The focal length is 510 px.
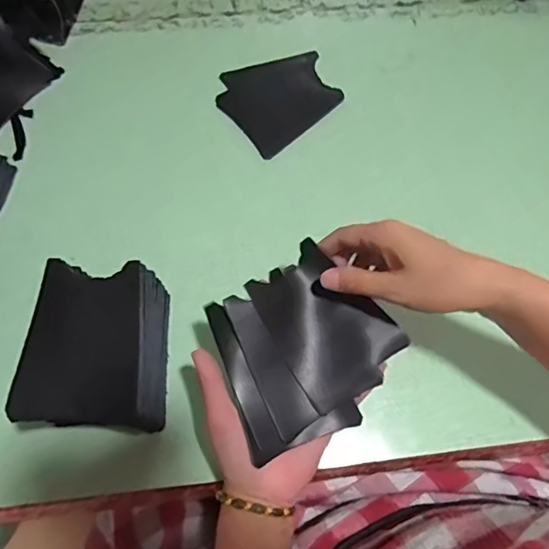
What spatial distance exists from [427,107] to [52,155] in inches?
16.19

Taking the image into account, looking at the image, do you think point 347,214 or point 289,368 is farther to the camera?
point 347,214

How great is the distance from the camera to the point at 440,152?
1.803 feet

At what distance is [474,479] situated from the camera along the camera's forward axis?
0.43 metres

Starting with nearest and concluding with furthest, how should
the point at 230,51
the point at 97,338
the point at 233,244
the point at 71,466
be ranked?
the point at 97,338
the point at 71,466
the point at 233,244
the point at 230,51

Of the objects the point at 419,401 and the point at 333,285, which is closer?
the point at 333,285

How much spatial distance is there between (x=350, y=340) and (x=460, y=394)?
0.14 m

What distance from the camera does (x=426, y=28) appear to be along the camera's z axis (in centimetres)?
62.0

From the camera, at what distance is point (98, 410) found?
14.75 inches

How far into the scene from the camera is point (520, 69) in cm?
59.3

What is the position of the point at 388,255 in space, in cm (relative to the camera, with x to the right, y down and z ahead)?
(8.3, -1.4, 37.1)

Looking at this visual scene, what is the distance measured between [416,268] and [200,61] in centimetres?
37.7

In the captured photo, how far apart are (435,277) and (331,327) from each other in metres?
0.09

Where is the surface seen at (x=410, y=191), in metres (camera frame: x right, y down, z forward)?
(0.144, -0.088, 0.540)

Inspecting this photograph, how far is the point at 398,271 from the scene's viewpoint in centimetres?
36.6

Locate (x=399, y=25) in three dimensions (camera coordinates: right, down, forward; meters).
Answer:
(0.152, -0.302, 0.620)

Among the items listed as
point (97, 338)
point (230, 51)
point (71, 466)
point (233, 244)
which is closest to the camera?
point (97, 338)

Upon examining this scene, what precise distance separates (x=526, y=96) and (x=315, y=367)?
0.42 meters

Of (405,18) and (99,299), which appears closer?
(99,299)

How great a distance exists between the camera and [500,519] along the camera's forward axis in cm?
32.3

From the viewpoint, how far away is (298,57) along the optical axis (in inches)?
23.50

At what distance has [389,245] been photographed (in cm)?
36.8

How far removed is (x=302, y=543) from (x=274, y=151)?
14.77 inches
